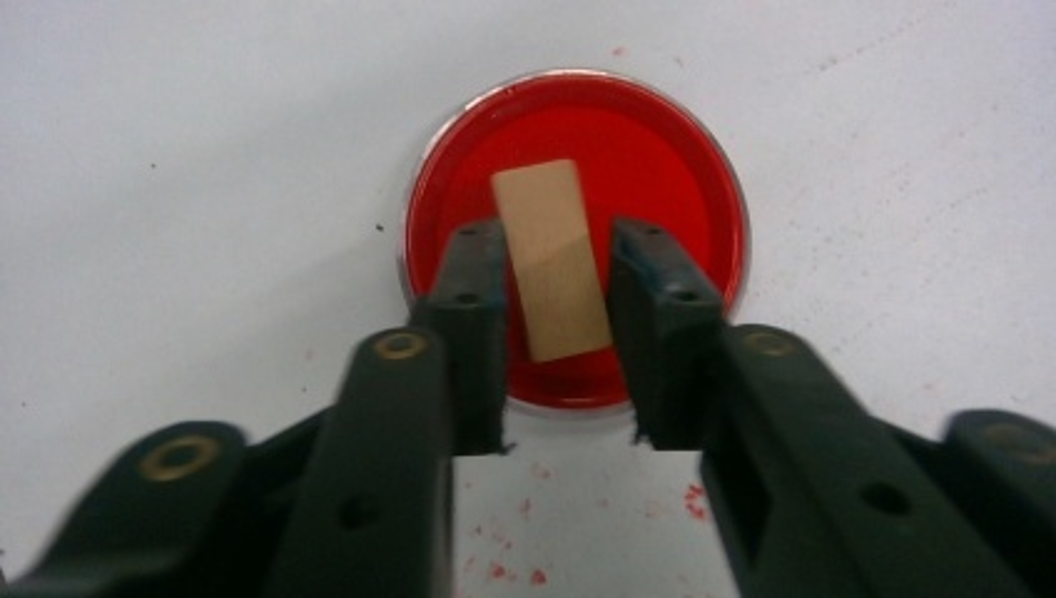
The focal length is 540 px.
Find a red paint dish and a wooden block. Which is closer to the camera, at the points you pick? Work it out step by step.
Red paint dish: pixel (581, 115), depth ≈ 12.3 cm
Wooden block: pixel (536, 190), depth ≈ 10.2 cm
Compare the depths: 10.2 < 12.3
Answer: wooden block
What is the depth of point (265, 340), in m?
0.134
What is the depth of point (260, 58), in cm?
13.8
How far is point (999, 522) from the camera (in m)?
0.056
